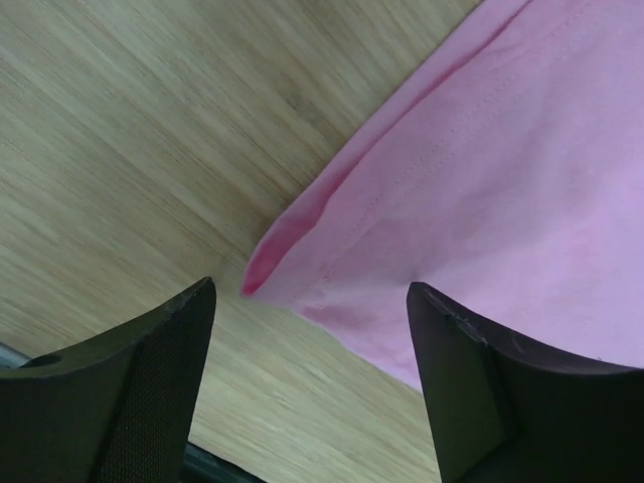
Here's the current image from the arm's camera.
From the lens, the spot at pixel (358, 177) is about 139 mm away.
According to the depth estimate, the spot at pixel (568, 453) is 62 mm from the camera.
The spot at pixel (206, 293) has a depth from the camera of 140 mm.
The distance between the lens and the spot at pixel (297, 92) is 125 mm.
